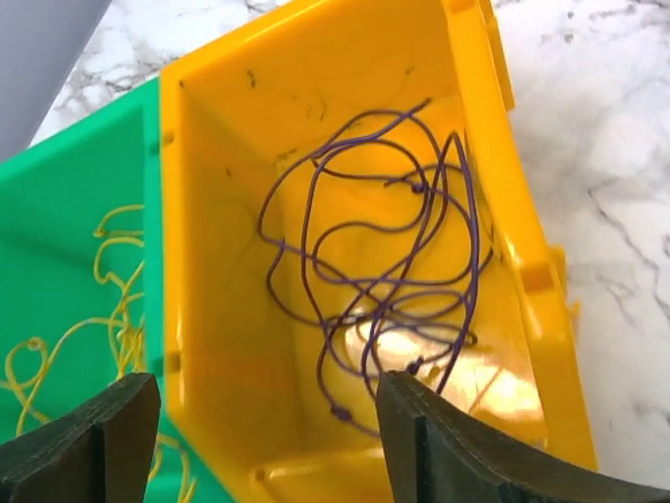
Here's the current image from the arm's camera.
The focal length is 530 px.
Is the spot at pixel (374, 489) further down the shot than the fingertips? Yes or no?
yes
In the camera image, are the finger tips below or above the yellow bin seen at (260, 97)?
below
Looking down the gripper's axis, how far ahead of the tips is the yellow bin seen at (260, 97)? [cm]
12.8 cm
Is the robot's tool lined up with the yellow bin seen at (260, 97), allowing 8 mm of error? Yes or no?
no
